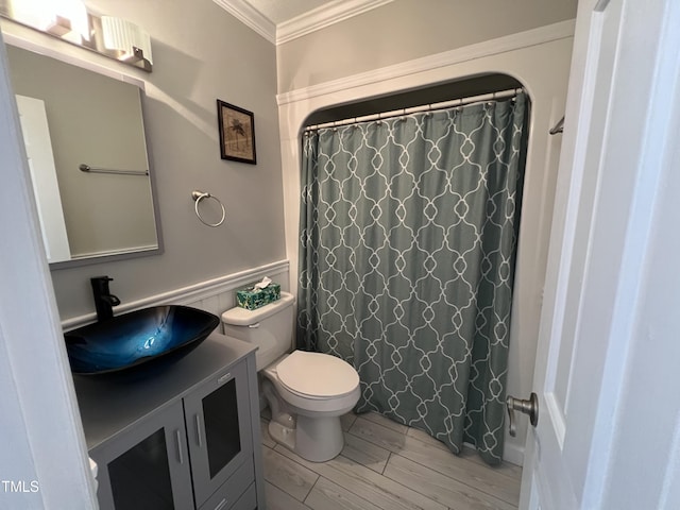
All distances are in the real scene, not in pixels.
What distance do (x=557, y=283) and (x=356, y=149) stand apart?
1350 mm

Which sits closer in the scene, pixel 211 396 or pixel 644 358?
pixel 644 358

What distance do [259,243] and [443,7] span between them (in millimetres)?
1571

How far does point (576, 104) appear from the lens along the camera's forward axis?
550mm

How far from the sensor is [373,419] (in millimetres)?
1847

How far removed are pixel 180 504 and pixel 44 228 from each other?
40.3 inches

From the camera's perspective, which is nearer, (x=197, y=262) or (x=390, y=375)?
(x=197, y=262)

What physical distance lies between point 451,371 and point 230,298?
4.29 feet

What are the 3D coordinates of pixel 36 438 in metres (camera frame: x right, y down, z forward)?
(-0.36, 0.22, 0.33)

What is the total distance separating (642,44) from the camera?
0.31m

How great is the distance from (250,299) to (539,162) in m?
1.57

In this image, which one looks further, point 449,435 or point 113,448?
point 449,435

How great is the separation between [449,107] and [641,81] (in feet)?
4.23

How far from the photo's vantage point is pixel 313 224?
1.92 metres

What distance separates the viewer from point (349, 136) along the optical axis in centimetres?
171

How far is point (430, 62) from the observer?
1416 mm

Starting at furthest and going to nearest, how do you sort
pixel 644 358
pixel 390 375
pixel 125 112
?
1. pixel 390 375
2. pixel 125 112
3. pixel 644 358

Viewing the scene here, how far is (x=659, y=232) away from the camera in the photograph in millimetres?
277

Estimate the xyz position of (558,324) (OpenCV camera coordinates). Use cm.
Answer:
(44, 14, 58)

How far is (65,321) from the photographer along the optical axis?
40.3 inches

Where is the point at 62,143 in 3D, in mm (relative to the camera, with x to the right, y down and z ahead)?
(-974, -389, 993)

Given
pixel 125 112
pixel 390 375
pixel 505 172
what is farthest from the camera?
pixel 390 375

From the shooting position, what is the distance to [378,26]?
1.51 m
